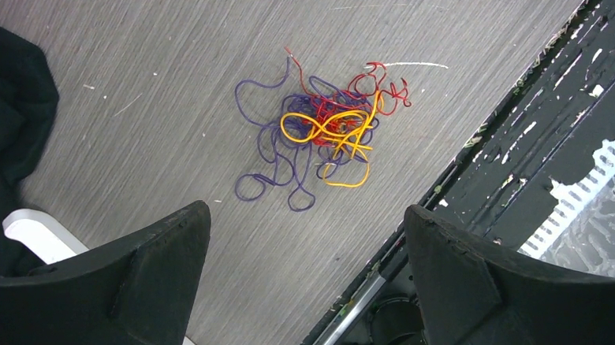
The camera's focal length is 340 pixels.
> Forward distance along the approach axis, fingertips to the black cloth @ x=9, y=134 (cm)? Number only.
13.7
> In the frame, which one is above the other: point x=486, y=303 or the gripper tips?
the gripper tips
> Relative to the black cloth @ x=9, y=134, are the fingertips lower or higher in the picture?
lower
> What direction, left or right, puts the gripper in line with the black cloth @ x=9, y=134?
left
